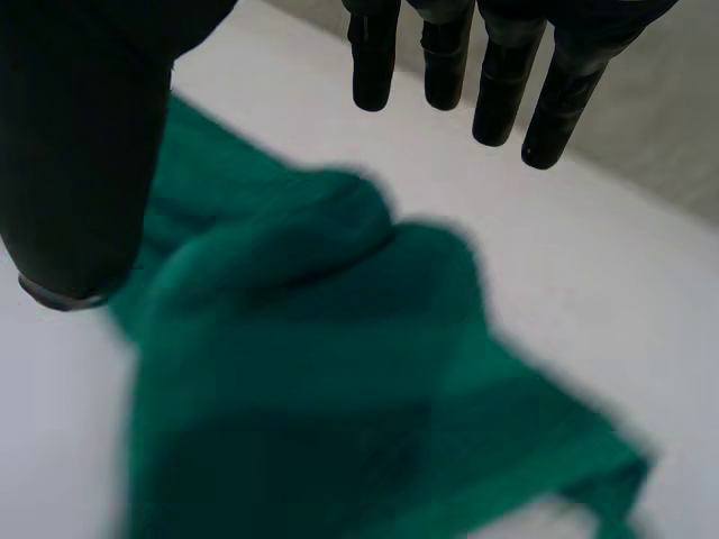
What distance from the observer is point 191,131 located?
33.4cm

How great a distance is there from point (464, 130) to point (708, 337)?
33.8cm

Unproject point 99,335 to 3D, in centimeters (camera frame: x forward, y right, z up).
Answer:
(19.4, -11.3, -3.1)

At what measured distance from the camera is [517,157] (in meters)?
0.544

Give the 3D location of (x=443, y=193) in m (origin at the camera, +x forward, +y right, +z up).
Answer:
(0.399, 0.079, 0.065)

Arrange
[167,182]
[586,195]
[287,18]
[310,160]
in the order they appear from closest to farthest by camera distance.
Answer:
1. [167,182]
2. [310,160]
3. [586,195]
4. [287,18]

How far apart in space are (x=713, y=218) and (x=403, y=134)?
0.471 meters

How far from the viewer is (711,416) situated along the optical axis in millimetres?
289

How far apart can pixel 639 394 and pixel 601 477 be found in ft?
0.267

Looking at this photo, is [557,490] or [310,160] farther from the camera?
[310,160]

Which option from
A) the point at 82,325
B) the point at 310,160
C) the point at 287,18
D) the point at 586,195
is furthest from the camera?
the point at 287,18

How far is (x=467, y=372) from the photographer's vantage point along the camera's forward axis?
0.801 ft

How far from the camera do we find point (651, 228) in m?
0.521

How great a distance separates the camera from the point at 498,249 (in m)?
0.357

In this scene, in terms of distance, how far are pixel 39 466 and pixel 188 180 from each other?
0.626 feet

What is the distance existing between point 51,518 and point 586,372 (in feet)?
0.925

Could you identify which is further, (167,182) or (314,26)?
(314,26)

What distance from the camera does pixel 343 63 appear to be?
0.599 m

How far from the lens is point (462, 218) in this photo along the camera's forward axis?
14.82 inches

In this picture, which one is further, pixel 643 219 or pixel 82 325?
pixel 643 219

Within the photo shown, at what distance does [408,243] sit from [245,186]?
0.120 metres

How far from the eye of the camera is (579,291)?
35.0 cm

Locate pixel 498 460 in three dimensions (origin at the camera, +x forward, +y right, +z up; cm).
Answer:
(21.3, 6.9, -9.5)
